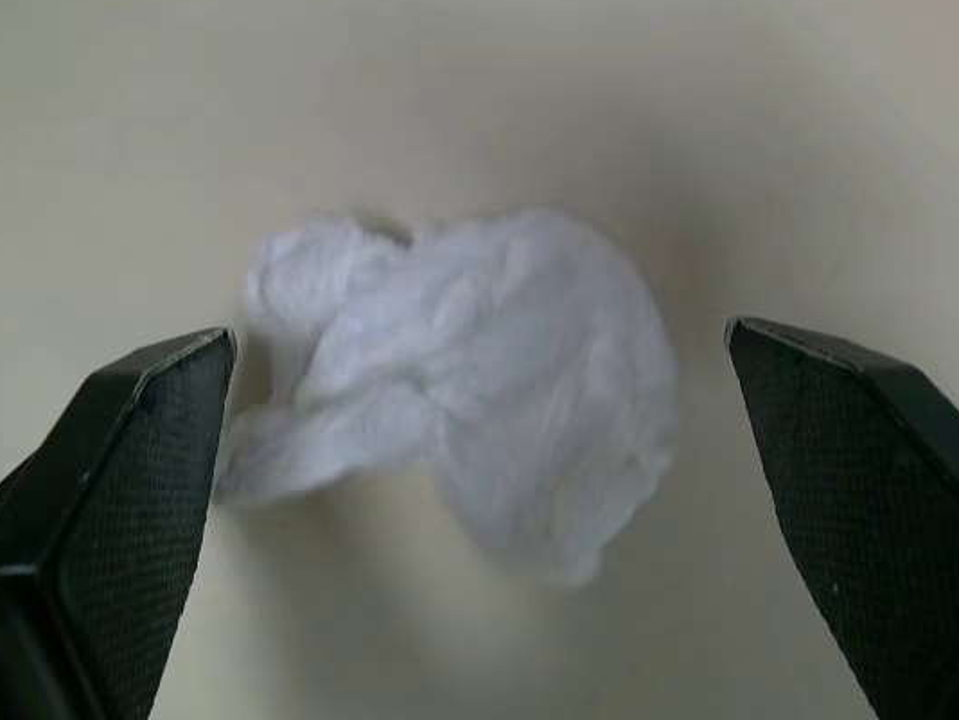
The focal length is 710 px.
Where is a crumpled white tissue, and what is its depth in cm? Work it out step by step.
Position in the image: (466, 368)
Edge pixels: (245, 324), (675, 427)
Apparent span = √((675 - 245)² + (427 - 324)²) = 442 px
Actual span ≈ 6.9 cm
Distance = focal length × actual span / apparent span = 710 × 6.9 / 442 = 11.1 cm
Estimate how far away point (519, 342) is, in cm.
10.6
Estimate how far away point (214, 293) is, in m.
0.119
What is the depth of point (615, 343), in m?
0.106
